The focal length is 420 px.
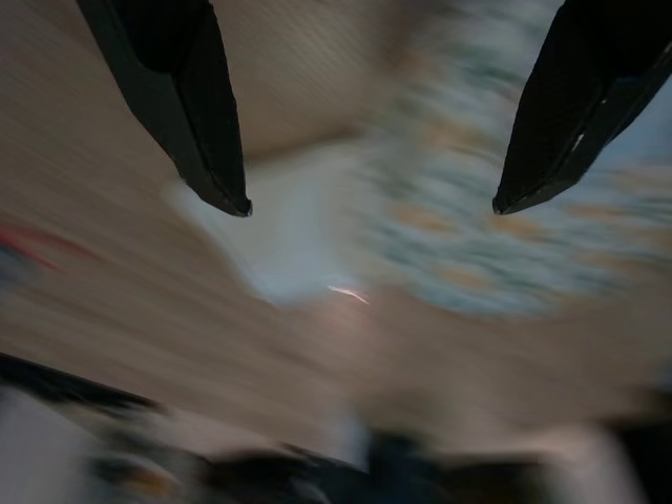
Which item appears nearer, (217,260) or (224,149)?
(224,149)

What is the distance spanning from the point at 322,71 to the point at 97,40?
0.189m

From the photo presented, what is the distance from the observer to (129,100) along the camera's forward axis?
6.8 cm

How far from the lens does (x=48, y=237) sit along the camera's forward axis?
0.343 metres

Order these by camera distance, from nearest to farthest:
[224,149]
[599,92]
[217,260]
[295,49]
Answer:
[599,92], [224,149], [295,49], [217,260]

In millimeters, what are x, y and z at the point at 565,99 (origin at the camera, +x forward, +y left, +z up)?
(76, -42, 30)

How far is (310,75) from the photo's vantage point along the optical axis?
0.234 m

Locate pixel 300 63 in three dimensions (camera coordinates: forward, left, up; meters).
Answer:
(0.228, 0.020, 0.108)

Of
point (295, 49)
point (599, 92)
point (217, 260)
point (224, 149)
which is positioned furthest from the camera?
point (217, 260)

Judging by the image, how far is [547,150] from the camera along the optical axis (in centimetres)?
8.3

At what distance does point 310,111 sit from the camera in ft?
0.821

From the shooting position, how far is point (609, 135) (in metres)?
0.073

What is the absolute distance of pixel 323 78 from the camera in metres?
0.235

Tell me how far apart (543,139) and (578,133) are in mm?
12

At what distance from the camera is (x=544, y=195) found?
0.306 ft

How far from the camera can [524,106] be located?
0.305ft

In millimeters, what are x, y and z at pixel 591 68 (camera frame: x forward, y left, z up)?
(67, -42, 31)

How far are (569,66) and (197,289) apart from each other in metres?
0.383

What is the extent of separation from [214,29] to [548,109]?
0.224 ft

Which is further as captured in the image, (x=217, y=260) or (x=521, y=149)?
(x=217, y=260)

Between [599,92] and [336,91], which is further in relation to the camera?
[336,91]

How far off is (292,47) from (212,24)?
15.8cm

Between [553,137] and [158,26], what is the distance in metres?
0.074
